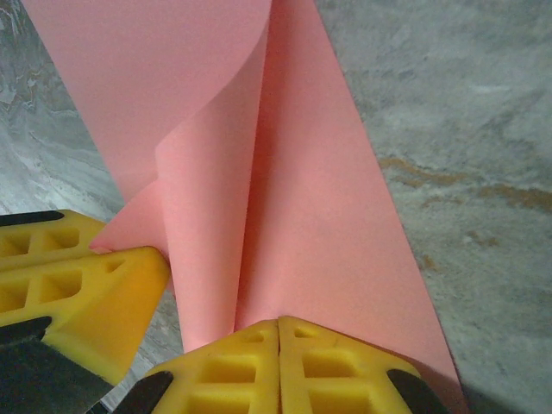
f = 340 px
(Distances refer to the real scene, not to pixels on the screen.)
point-to-point distance point (x=393, y=305)–point (x=18, y=280): 3.9 inches
point-to-point distance point (x=48, y=252)–point (x=331, y=125): 3.7 inches
point-to-point distance point (x=6, y=253)–point (x=420, y=398): 4.7 inches
depth at point (x=393, y=305): 2.6 inches
closer one (point (x=420, y=398), point (x=18, y=36)): point (x=420, y=398)
which nearer point (x=6, y=253) or point (x=331, y=125): point (x=331, y=125)
point (x=18, y=280) camera depth: 3.7 inches
camera-to-point (x=48, y=252) distance: 4.0 inches
